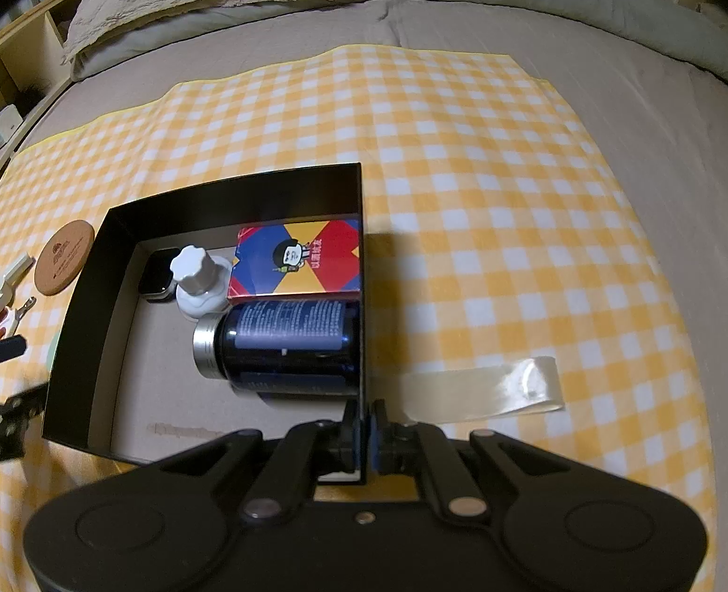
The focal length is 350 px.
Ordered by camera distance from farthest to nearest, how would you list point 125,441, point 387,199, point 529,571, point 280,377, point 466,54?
point 466,54, point 387,199, point 125,441, point 280,377, point 529,571

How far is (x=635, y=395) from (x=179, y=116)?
56.6 centimetres

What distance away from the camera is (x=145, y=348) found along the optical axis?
227 millimetres

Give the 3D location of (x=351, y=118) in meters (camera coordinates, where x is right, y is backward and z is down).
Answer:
(-0.013, -0.328, -0.184)

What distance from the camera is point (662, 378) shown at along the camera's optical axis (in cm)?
18.5

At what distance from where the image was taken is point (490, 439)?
0.271 feet

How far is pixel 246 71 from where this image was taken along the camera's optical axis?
1.421 ft

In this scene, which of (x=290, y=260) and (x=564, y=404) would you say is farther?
(x=290, y=260)

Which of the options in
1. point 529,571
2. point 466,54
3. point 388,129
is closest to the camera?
point 529,571

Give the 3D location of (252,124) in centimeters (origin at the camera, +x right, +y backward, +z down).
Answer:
(-12.5, -34.9, -19.7)

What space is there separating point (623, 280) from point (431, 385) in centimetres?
18.5

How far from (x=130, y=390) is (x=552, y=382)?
0.29m

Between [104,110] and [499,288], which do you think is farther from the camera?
[104,110]

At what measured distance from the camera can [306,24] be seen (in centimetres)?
52.1

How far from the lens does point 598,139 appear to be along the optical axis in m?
0.32

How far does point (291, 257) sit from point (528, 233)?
0.18m

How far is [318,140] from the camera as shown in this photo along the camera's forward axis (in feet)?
1.04

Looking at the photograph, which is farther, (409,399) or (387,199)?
(387,199)

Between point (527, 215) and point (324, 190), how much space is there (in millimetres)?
165

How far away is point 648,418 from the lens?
0.17 m

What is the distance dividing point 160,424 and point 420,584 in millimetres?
225

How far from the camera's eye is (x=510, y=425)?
7.30 inches

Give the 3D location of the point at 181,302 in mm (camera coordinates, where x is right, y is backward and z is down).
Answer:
(-132, -230, 3)
